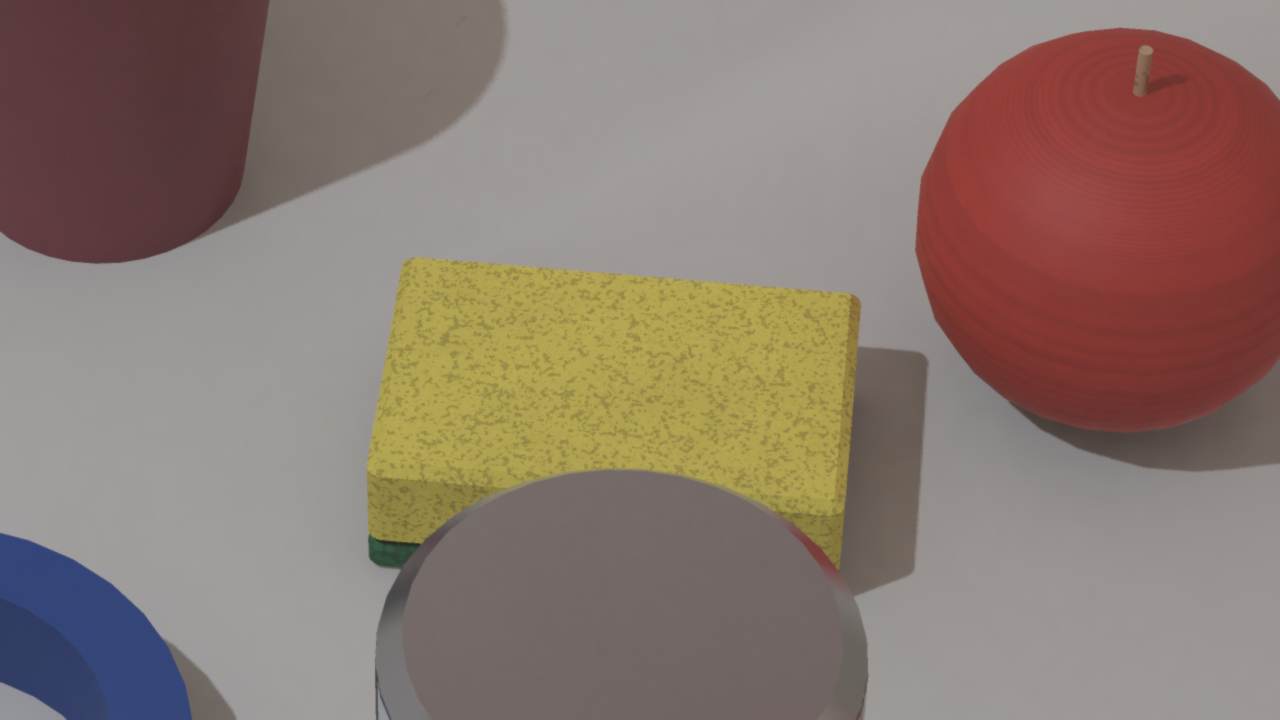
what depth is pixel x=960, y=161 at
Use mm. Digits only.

860

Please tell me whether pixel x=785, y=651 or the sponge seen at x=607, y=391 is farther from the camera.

sponge seen at x=607, y=391

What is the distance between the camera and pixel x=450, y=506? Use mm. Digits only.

847

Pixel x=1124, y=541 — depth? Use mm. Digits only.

871

